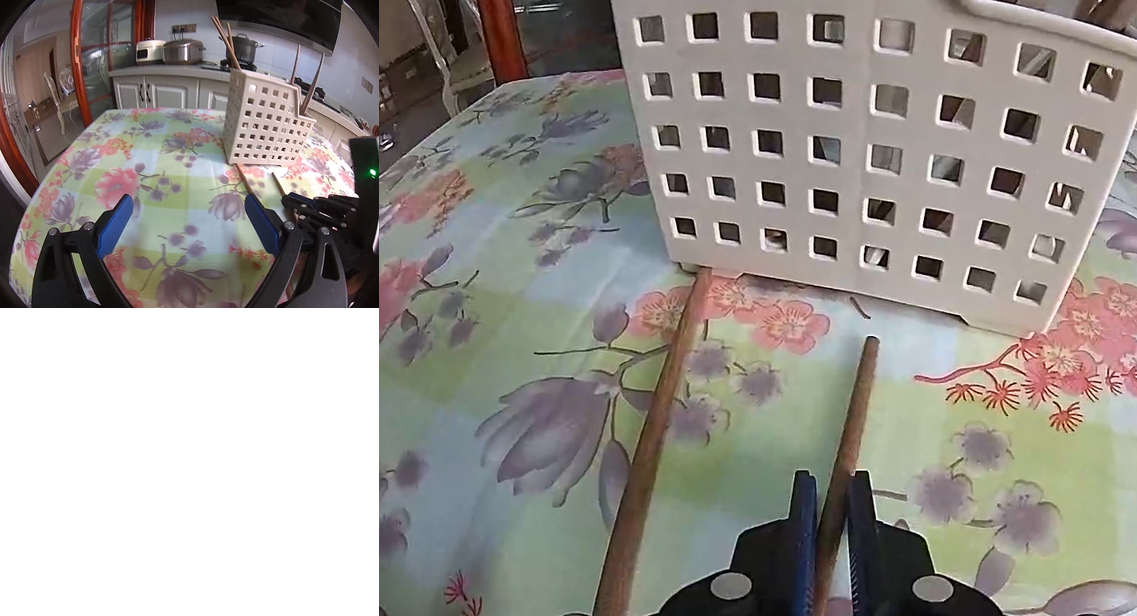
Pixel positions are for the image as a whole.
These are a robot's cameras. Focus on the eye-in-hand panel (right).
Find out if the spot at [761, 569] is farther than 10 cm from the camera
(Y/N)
N
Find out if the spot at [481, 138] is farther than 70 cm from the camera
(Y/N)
N
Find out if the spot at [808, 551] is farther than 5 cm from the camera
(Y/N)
Y
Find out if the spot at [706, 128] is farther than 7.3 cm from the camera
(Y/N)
Y
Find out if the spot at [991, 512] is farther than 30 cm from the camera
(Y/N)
N
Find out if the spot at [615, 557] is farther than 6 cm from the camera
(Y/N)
Y
